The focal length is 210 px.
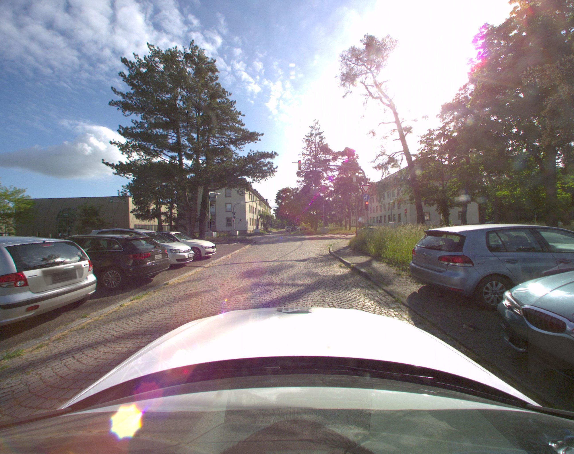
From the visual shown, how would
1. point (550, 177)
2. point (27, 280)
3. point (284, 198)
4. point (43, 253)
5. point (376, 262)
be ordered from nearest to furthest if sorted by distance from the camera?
point (27, 280) → point (43, 253) → point (376, 262) → point (550, 177) → point (284, 198)

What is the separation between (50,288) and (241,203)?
49618mm

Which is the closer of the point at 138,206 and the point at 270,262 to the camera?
the point at 270,262

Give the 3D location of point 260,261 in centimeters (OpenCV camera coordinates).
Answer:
(-139, 163, 981)

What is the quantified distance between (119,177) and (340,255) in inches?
740

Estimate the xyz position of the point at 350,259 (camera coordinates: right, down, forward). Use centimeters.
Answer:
(262, 144, 942)

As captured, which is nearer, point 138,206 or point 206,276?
point 206,276

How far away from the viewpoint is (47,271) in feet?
11.7

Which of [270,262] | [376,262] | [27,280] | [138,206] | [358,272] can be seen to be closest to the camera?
[27,280]

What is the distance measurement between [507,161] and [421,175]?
12.6 meters

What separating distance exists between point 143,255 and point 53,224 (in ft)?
232

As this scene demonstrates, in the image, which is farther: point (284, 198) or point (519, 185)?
point (284, 198)

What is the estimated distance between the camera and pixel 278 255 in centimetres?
1166

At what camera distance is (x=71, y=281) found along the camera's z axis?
3.94 meters

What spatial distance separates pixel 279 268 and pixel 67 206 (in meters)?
69.6

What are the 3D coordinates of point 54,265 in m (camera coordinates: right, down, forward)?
(-4.13, 0.68, 3.75)

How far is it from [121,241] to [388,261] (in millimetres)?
8570

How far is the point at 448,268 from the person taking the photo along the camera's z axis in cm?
397

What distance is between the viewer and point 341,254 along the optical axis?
1097cm

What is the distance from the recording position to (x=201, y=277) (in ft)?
23.2

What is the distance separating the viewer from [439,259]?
423 centimetres

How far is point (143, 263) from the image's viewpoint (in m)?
5.84

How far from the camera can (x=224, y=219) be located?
5204 cm
